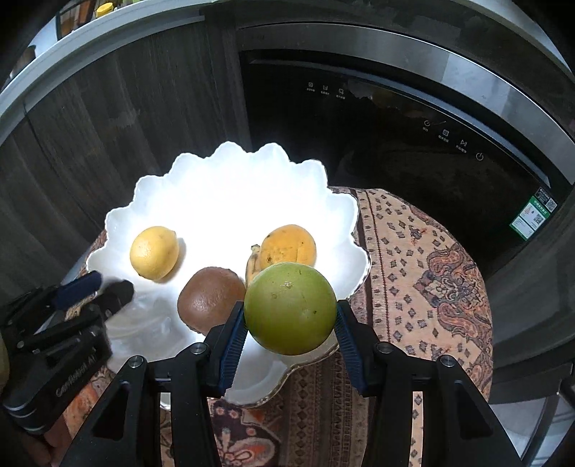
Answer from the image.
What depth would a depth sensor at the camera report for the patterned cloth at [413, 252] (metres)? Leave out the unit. 0.240
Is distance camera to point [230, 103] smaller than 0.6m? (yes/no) Yes
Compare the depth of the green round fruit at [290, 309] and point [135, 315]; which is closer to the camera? green round fruit at [290, 309]
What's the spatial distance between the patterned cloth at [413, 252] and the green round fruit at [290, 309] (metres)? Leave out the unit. 0.211
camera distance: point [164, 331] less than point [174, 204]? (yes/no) Yes
